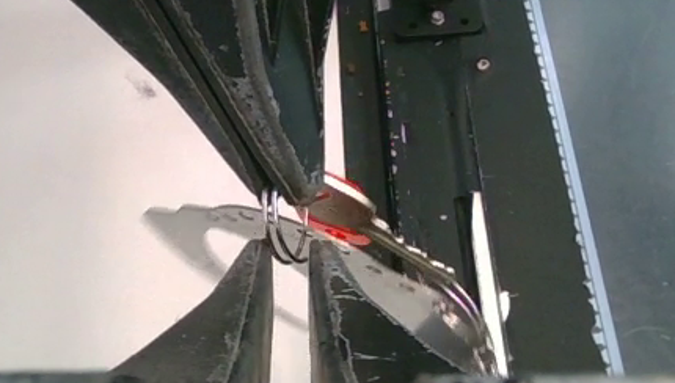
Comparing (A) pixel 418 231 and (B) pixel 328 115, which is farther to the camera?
(B) pixel 328 115

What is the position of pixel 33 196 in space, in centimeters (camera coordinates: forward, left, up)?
(49.9, 23.2, -0.4)

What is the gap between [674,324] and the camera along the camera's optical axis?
436 mm

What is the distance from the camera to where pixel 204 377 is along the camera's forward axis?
76 mm

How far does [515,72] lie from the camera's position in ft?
1.710

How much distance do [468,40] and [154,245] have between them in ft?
0.946

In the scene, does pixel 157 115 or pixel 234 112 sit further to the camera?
pixel 157 115

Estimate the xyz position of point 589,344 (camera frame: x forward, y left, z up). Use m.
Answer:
(0.433, -0.156, -0.095)

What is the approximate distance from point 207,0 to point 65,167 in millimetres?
454

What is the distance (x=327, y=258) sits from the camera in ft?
0.431

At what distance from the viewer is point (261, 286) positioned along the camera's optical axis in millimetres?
117

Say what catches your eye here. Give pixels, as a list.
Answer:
- keyring (288,234)

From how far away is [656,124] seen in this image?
49.7cm

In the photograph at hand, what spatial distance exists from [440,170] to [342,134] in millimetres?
79

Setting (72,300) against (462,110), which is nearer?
(72,300)

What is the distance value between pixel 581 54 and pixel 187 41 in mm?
477

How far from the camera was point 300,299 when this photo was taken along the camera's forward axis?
458 millimetres

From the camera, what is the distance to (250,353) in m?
0.088
